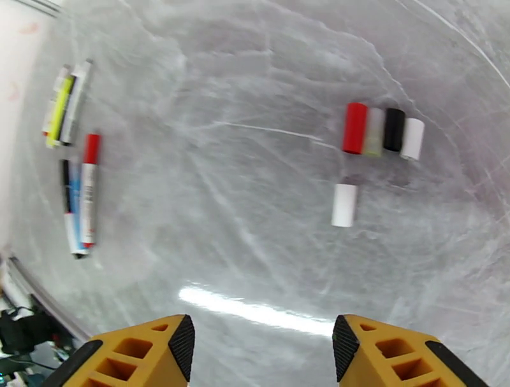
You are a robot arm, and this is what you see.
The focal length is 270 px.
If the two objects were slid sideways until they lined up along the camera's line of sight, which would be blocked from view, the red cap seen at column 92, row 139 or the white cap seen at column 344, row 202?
the red cap
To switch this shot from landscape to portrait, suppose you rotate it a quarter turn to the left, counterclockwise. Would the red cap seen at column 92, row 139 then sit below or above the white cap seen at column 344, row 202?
below
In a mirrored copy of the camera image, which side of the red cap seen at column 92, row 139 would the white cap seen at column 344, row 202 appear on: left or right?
left
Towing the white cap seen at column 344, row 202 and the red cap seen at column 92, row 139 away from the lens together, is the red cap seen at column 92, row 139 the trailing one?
no
